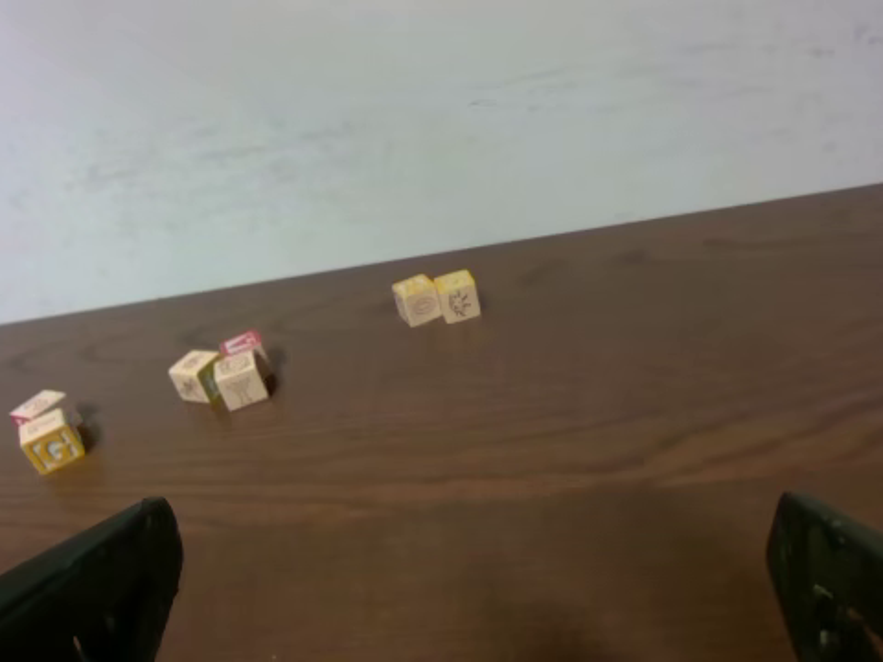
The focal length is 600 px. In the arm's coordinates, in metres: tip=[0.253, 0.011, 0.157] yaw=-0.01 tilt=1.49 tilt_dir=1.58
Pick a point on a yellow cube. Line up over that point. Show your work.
Yellow cube: at (48, 434)
Spot straight below the gripper: below the image
Gap right in the image ≈ -0.327 m
Gap up in the image ≈ 0.256 m
Image right, in the arm's axes = (cos(yaw), sin(yaw)) = (cos(-0.01), sin(-0.01)) = (1.000, -0.010)
Image up, in the arm's axes = (-sin(yaw), cos(yaw)) = (0.010, 1.000)
Move = gap right · image right + gap up · image up = -0.327 · (1.000, -0.010) + 0.256 · (0.010, 1.000) = (-0.324, 0.259) m
New position = tip + move = (0.253, 0.011) + (-0.324, 0.259) = (-0.071, 0.270) m
Distance to move = √((-0.324)² + 0.259²) = 0.415 m
Lined up to begin with (within 0.02 m)? 0.415 ≥ 0.02, so no
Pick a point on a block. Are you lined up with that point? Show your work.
Block: at (416, 296)
Spot straight below the gripper: below the image
Gap right in the image ≈ -0.071 m
Gap up in the image ≈ 0.374 m
Image right, in the arm's axes = (cos(yaw), sin(yaw)) = (cos(-0.01), sin(-0.01)) = (1.000, -0.010)
Image up, in the arm's axes = (-sin(yaw), cos(yaw)) = (0.010, 1.000)
Move = gap right · image right + gap up · image up = -0.071 · (1.000, -0.010) + 0.374 · (0.010, 1.000) = (-0.067, 0.375) m
New position = tip + move = (0.253, 0.011) + (-0.067, 0.375) = (0.186, 0.386) m
Distance to move = √((-0.067)² + 0.375²) = 0.381 m
Lined up (within 0.02 m)? 0.381 ≥ 0.02, so no
